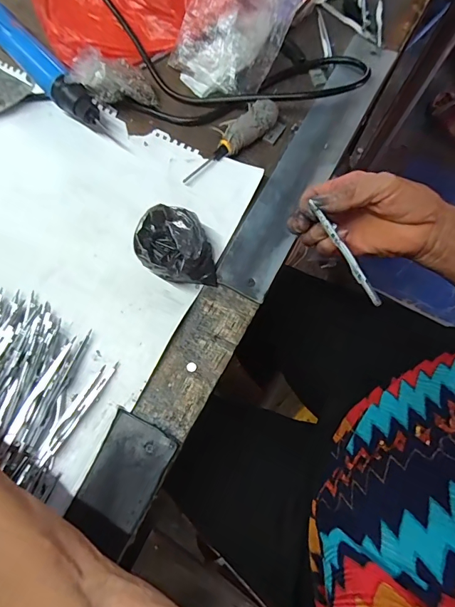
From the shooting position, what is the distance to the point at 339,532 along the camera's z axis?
0.26 metres

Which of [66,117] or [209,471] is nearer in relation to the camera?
[66,117]

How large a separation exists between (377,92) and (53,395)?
455 millimetres

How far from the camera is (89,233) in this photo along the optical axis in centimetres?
38.6

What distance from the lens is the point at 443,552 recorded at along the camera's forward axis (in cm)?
21.0

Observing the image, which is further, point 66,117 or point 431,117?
point 431,117

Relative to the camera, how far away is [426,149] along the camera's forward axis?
1.28 meters

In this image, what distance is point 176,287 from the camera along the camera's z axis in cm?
36.9

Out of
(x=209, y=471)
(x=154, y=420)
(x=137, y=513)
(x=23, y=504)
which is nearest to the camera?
(x=23, y=504)

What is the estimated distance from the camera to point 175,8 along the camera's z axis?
1.508ft

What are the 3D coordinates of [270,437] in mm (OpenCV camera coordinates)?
(54, 173, 512)

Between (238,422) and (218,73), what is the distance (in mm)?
415

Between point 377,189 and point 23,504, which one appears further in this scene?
point 377,189

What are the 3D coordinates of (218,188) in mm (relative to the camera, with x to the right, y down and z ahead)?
(-10, -115, 403)

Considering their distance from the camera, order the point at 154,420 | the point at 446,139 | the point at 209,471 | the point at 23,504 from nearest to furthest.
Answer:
1. the point at 23,504
2. the point at 154,420
3. the point at 209,471
4. the point at 446,139

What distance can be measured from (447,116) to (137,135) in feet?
3.88

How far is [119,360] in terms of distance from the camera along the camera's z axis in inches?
13.51

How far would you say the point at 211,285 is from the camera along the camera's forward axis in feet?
1.22

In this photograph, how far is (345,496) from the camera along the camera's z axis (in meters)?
0.31

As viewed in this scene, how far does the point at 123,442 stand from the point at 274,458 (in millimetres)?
236

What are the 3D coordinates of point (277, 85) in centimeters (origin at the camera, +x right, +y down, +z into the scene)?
(5.4, -24.2, 45.2)

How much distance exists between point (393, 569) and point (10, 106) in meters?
0.52

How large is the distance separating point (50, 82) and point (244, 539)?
51.7 cm
